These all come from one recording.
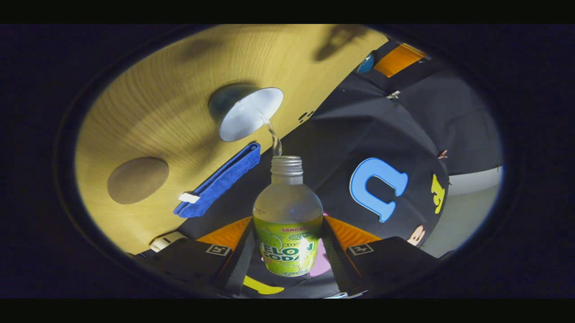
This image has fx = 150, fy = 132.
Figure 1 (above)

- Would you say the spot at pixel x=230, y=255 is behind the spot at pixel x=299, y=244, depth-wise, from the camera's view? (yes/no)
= No
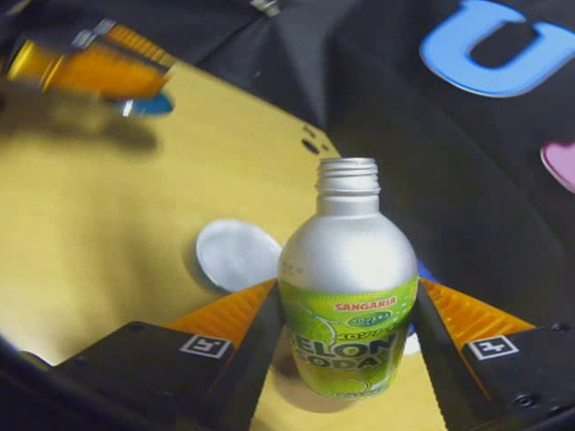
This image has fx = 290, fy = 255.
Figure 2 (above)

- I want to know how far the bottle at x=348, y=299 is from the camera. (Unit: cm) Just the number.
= 10.5
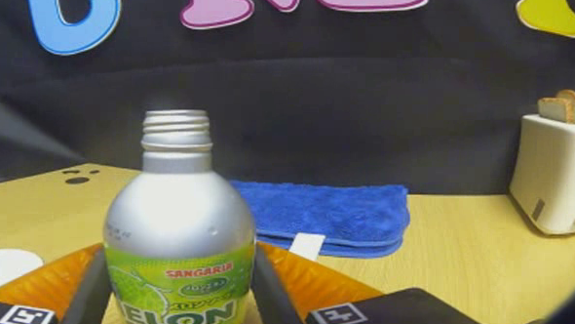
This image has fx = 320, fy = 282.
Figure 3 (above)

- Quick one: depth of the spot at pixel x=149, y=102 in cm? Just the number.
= 50.0
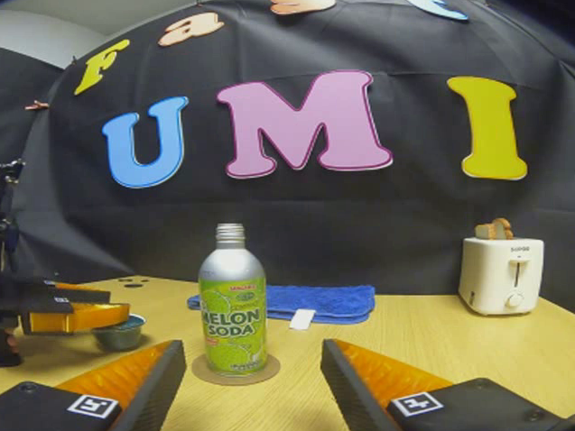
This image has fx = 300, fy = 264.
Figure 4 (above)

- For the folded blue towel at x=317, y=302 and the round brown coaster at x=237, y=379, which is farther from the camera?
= folded blue towel
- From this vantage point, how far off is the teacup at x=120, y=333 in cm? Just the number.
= 28.4
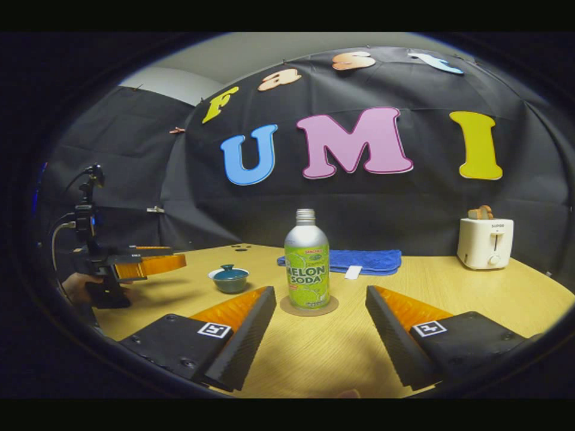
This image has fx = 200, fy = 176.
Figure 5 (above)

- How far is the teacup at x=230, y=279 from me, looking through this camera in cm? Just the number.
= 34.4
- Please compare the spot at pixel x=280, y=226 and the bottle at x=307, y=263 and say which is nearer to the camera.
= bottle at x=307, y=263
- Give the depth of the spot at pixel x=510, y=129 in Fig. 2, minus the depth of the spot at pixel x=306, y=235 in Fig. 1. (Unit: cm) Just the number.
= 21.5
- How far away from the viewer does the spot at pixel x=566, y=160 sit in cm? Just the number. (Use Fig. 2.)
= 26.0
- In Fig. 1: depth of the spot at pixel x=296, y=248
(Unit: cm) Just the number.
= 11.2
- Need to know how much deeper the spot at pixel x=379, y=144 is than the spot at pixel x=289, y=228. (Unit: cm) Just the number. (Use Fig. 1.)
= 43.1
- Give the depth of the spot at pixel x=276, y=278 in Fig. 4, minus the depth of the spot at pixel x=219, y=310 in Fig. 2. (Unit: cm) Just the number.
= 52.8
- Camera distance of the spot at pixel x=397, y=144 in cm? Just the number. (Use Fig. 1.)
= 53.3
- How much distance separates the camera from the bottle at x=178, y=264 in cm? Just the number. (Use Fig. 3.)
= 9.7
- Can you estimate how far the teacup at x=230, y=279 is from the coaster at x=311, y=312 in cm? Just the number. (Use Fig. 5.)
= 17.1
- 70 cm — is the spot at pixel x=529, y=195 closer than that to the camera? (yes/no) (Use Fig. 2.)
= Yes
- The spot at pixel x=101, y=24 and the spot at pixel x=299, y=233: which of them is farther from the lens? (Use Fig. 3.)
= spot at pixel x=101, y=24
